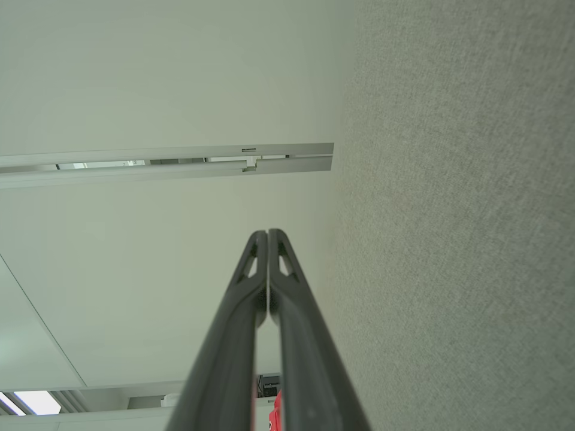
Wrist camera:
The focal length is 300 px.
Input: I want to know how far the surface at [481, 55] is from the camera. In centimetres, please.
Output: It's roughly 16.8 cm from the lens.
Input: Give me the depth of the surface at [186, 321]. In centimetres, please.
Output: The depth is 105.3 cm.
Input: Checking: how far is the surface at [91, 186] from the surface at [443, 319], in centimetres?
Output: It comes to 83.0 cm.
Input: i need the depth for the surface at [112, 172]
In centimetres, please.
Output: Around 71.9 cm.
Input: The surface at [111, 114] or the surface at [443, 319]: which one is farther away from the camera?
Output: That would be the surface at [111, 114].
